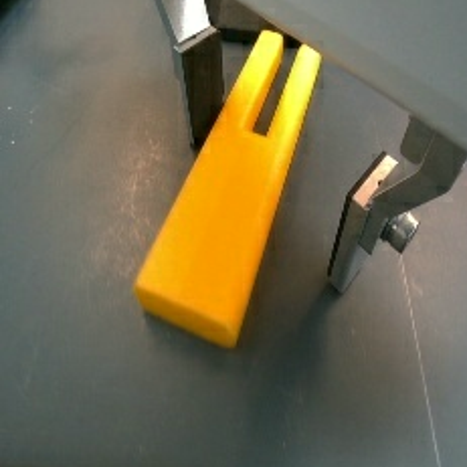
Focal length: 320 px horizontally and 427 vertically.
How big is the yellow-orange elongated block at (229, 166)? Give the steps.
Real size: about 14.7 cm
Edges: (181, 327), (270, 33)
Size in the image = sqrt((270 - 181)^2 + (327 - 33)^2) = 307 px
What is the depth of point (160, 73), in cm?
19.6
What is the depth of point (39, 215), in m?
0.14
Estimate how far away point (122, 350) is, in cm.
11.6
